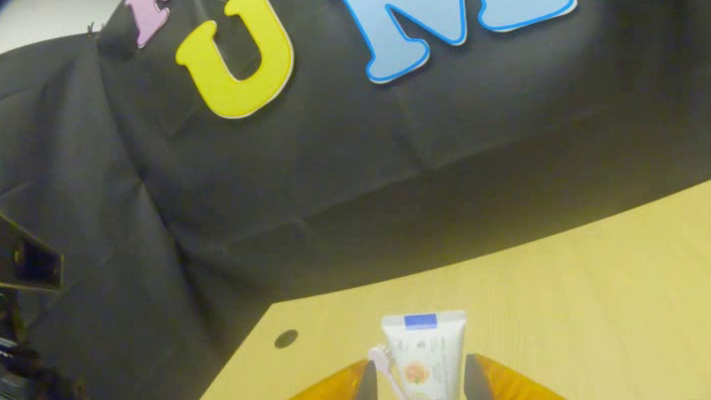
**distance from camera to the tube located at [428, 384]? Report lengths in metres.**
about 0.128 m

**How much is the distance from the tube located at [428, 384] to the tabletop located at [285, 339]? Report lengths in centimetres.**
about 48.3 cm

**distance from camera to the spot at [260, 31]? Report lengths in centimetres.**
about 57.5 cm

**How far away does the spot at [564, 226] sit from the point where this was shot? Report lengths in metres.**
about 0.449 m

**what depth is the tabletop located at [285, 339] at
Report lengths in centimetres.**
about 54.3 cm

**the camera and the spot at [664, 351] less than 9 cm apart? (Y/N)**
N

